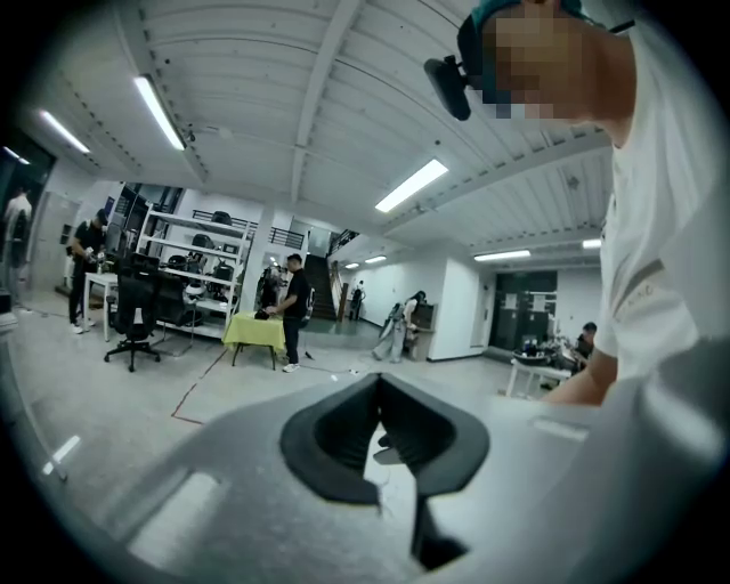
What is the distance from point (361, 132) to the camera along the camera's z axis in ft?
4.96

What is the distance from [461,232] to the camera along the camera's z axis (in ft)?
10.83

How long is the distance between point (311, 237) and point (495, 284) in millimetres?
6738

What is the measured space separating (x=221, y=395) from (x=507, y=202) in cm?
424.1

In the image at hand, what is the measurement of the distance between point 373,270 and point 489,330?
4.20m

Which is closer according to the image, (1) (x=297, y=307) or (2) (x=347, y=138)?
(2) (x=347, y=138)

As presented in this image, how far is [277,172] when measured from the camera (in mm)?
2308

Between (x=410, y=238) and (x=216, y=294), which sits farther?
(x=410, y=238)

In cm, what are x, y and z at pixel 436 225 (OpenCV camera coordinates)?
(135.7, -134.4, 324.8)

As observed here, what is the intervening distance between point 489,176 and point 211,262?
6126 millimetres

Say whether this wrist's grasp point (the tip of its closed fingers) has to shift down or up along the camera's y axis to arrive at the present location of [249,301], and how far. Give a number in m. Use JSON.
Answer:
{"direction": "down", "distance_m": 0.137}

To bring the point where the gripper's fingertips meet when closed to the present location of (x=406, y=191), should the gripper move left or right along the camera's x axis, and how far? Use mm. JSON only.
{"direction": "right", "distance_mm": 434}

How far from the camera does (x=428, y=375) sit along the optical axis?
9.036ft

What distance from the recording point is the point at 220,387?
1.26 m

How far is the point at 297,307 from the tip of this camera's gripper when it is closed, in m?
2.34

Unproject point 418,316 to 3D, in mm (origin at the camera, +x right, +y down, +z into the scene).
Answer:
(1134, 595, 3914)

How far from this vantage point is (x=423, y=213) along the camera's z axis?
2650 millimetres

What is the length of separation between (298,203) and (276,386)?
320.6cm

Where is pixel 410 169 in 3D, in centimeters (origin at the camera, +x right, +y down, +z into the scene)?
(53.6, -161.7, 197.1)

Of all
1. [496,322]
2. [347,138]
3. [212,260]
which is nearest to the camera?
[347,138]

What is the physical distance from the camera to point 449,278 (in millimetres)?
3640

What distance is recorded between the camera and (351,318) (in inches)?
219.22

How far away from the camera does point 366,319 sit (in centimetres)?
578.0

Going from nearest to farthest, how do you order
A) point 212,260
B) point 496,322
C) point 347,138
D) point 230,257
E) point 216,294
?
point 347,138 → point 230,257 → point 216,294 → point 212,260 → point 496,322

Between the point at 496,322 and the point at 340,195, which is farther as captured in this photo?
the point at 496,322

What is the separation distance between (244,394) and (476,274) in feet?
16.68

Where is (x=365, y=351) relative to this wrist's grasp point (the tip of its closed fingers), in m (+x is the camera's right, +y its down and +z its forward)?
(-0.093, 1.266, 3.497)
